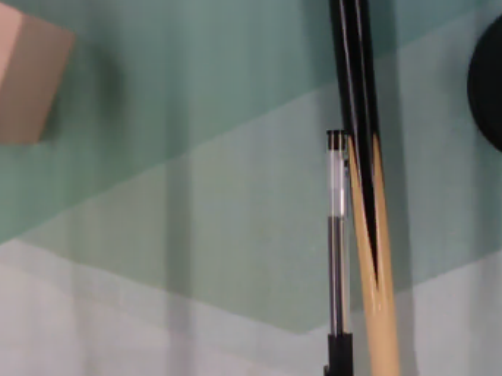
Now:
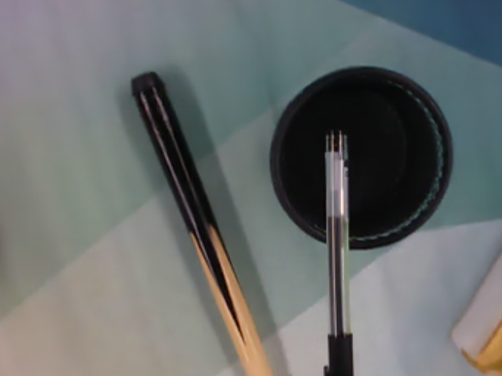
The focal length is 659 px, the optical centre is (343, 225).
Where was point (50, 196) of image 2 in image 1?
[197, 60]
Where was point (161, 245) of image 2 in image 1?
[307, 148]
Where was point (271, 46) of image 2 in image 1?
out of view
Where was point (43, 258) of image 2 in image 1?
[169, 131]
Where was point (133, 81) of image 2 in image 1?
out of view
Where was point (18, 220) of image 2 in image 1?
[153, 79]
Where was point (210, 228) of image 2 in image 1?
[372, 139]
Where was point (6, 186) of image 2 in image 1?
[151, 36]
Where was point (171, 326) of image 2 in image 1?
[292, 250]
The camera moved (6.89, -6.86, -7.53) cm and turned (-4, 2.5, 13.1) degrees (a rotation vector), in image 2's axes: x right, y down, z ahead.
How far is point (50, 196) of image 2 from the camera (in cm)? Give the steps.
In image 1: (197, 60)
Lens distortion: small
Corrected for the turn = (197, 60) rotated by (4, -2.5, -13.1) degrees = (124, 50)
Shift in y = 50 - 196 = -146 px
Pixels from centre = 50 - 225 = -175 px
Depth = (focal length * move down - pixels from centre * move ahead) / shift = (659 * (-6.86) - (-175) * (-7.53)) / (-146) = (-4520.74 - 1317.75) / (-146) = -5838.49 / (-146) = 40.0 cm
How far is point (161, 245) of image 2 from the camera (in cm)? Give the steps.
In image 1: (307, 148)
Lens distortion: small
Corrected for the turn = (307, 148) rotated by (4, -2.5, -13.1) degrees = (256, 115)
Shift in y = 115 - 245 = -130 px
Pixels from centre = 115 - 225 = -110 px
Depth = (focal length * move down - pixels from centre * move ahead) / shift = (659 * (-6.86) - (-110) * (-7.53)) / (-130) = (-4520.74 - 828.3) / (-130) = -5349.04 / (-130) = 41.1 cm
